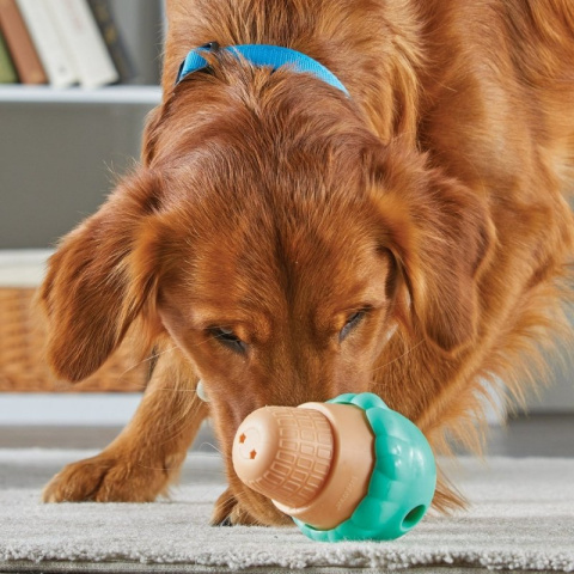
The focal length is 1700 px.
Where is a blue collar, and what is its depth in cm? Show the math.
Location: (262, 60)
Edges: (187, 55), (337, 78)
Apparent size = √((337 - 187)² + (78 - 55)²) = 152 px
Physical size ≈ 11.5 cm
Depth = focal length × physical size / apparent size = 1700 × 11.5 / 152 = 128.6 cm
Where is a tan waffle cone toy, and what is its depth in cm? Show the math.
Location: (340, 466)
Edges: (234, 443), (433, 488)
Apparent size = √((433 - 234)² + (488 - 443)²) = 204 px
Physical size ≈ 12.6 cm
Depth = focal length × physical size / apparent size = 1700 × 12.6 / 204 = 105.0 cm
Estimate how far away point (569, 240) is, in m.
1.44
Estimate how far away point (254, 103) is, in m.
1.23
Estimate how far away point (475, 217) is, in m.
1.27
